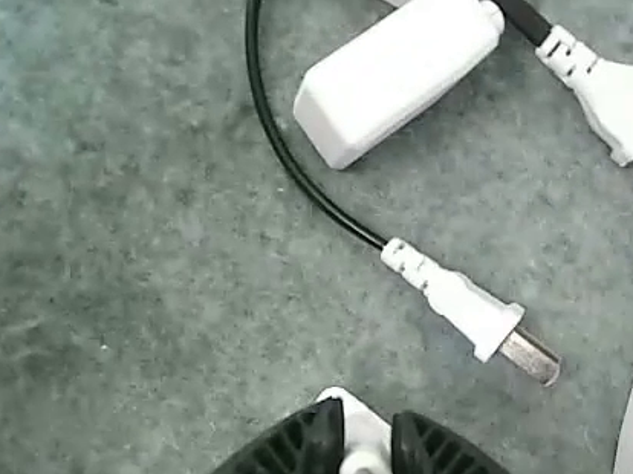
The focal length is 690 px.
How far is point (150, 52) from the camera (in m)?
0.19
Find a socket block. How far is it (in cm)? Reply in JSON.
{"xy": [398, 69], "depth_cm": 15.9}
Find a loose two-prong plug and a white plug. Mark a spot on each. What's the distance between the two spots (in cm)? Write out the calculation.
Loose two-prong plug: at (477, 317), depth ≈ 17.0 cm
White plug: at (352, 471), depth ≈ 12.3 cm
Offset in the image plane ≈ 3.8 cm
Depth offset = 17.0 − 12.3 = 4.7 cm
Straight-line distance = √(offset in the image plane² + depth offset²) = √(3.8² + 4.7²) = 6.0 cm
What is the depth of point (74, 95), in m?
0.19
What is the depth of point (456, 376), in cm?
18.6
